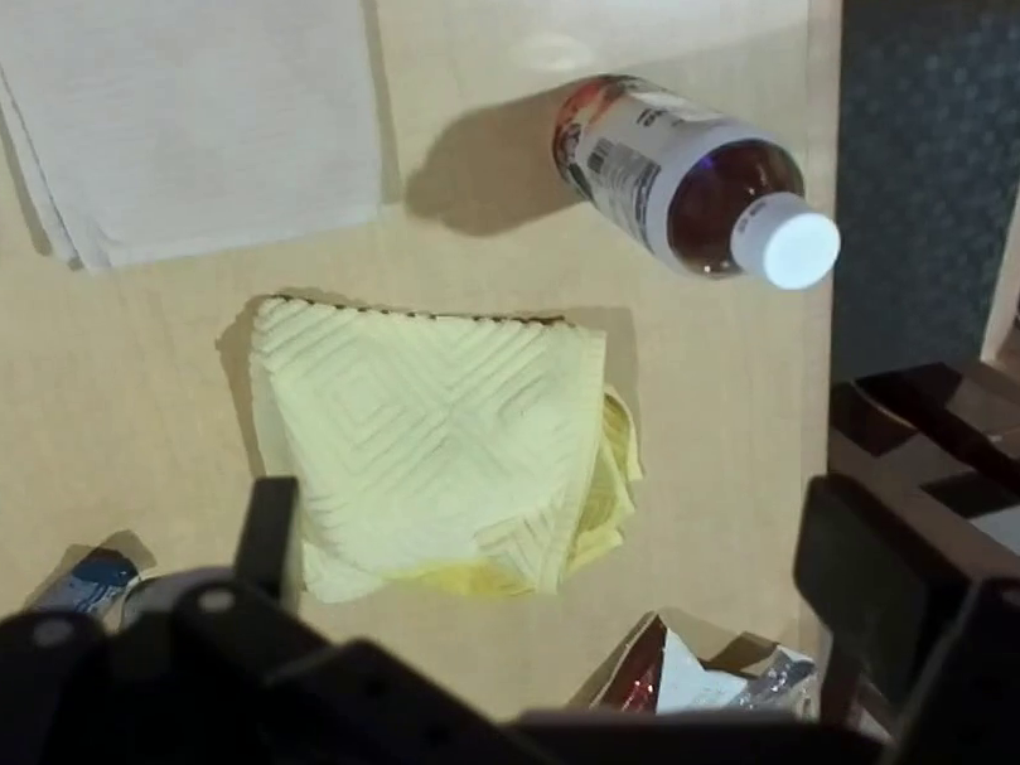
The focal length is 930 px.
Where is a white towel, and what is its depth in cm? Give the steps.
Pixel: (178, 72)
Edges: (4, 121), (370, 71)
Size in pixels = √((370 - 4)² + (121 - 71)²) = 369 px
Real size ≈ 18.5 cm
Depth = focal length · real size / size in pixels = 930 · 18.5 / 369 = 46.6 cm
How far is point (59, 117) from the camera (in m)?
0.462
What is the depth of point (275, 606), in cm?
11.4
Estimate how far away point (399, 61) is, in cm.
48.1
